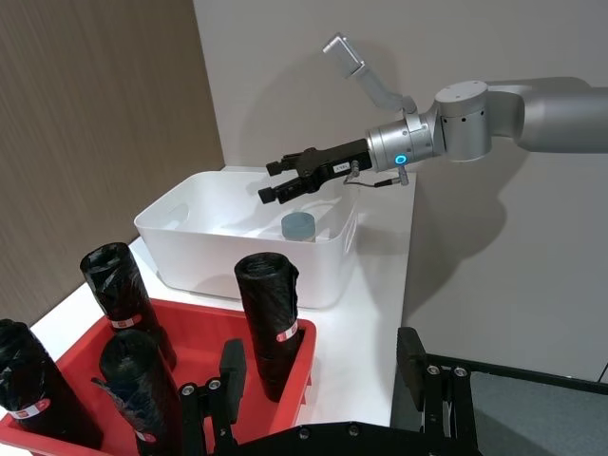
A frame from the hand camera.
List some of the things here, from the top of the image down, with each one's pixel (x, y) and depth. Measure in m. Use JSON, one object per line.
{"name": "white plastic bin", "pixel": [196, 234], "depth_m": 0.478}
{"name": "black plastic bag roll", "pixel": [111, 271], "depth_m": 0.349}
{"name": "black plastic bag roll", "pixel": [267, 281], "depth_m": 0.313}
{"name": "red plastic tray", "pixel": [198, 334], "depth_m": 0.441}
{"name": "black plastic bag roll", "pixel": [139, 381], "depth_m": 0.244}
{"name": "black plastic bag roll", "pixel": [33, 389], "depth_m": 0.292}

